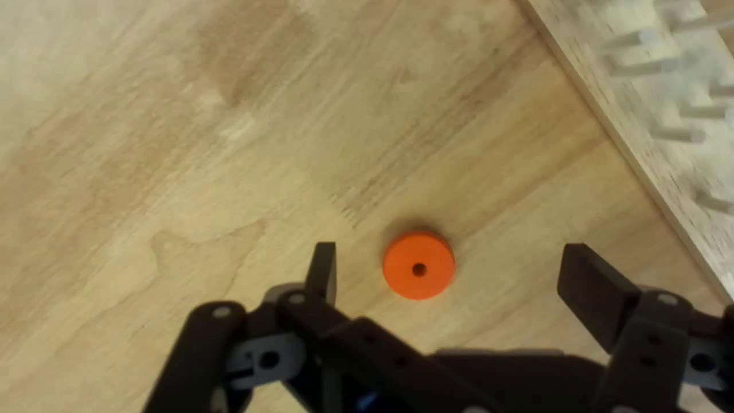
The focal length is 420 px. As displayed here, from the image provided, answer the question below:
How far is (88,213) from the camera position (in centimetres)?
22.7

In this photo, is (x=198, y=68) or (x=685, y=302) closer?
(x=685, y=302)

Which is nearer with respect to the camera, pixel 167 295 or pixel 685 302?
pixel 685 302

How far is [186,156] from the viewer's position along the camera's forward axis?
0.709ft

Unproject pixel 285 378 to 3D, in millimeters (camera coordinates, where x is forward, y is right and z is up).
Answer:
(117, -23, -47)

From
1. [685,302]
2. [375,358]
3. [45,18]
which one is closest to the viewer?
[375,358]

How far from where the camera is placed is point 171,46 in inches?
8.02

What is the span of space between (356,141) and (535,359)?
140mm

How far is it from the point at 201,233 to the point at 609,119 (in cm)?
20.8

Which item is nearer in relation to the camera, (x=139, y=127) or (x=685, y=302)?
(x=685, y=302)

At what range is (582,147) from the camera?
0.203m

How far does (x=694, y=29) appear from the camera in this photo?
0.170 meters

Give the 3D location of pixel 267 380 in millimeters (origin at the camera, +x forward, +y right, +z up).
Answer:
(116, -28, -47)

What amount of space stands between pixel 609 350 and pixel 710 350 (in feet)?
0.085

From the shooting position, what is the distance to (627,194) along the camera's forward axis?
0.682 ft

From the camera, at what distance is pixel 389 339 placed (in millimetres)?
92

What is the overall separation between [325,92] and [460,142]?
70mm

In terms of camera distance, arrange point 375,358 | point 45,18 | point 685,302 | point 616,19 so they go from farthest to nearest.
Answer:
1. point 45,18
2. point 616,19
3. point 685,302
4. point 375,358

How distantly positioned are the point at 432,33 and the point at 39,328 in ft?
0.897

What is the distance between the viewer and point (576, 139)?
0.203 meters

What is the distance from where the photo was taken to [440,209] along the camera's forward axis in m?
0.215

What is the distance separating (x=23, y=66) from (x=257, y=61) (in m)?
0.119

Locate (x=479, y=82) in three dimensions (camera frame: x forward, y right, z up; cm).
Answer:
(19.9, 5.2, 6.0)
